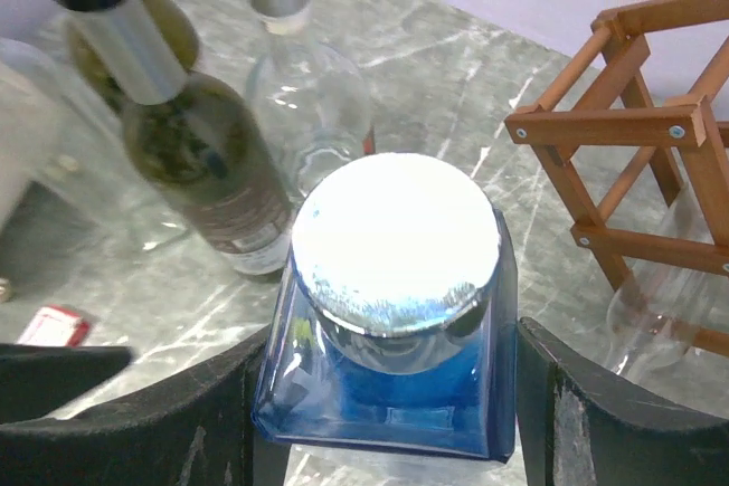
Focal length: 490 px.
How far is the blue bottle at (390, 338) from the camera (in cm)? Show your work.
Physical size ~ 6.3 cm
Edge pixels: (380, 449), (407, 153)
Size in pixels = sqrt((407 - 380)**2 + (449 - 153)**2) = 297 px
Depth = focal length * physical size / size in pixels = 490 * 6.3 / 297 = 10.4 cm
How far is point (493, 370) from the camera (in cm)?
10.9
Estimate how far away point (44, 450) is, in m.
0.047
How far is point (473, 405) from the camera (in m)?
0.105
